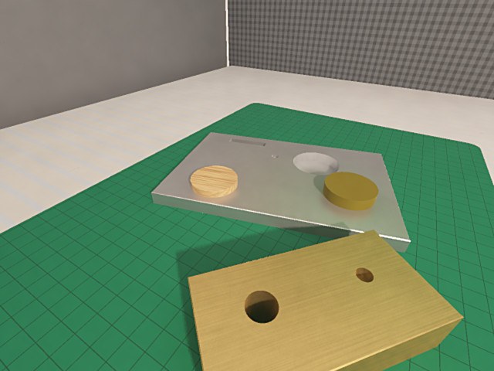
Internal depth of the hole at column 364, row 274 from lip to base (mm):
7
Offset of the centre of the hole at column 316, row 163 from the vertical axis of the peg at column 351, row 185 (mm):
59
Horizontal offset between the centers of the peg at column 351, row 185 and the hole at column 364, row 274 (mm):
101
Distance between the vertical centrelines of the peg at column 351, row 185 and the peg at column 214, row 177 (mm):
122
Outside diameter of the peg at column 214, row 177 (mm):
43
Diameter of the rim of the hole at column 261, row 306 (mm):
17
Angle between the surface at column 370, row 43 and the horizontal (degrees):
90
